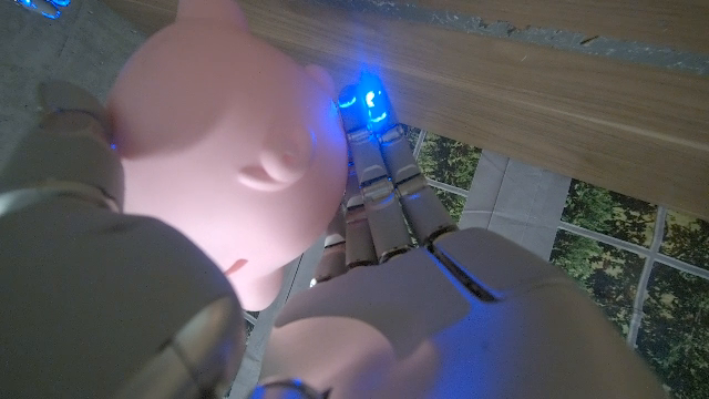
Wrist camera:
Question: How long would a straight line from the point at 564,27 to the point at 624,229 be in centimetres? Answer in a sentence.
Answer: The distance from the point at 564,27 to the point at 624,229 is 36.1 cm.

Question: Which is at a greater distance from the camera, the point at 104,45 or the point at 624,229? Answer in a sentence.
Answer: Of the point at 104,45 and the point at 624,229, the one with the larger depth is the point at 104,45.

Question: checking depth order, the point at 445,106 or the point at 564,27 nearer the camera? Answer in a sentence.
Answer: Measured from the camera, the closer of the point at 445,106 and the point at 564,27 is the point at 564,27.

